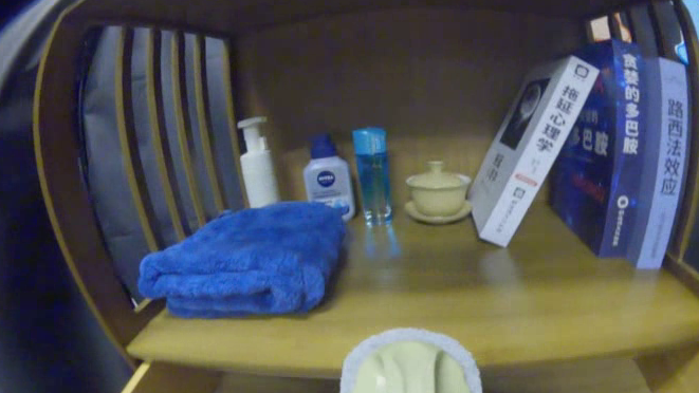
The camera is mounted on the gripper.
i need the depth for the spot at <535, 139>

29.8 cm

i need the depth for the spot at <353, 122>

50.2 cm

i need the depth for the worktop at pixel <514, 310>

22.6 cm

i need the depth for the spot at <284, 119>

51.8 cm

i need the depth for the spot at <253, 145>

45.7 cm

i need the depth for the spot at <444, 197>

39.6 cm

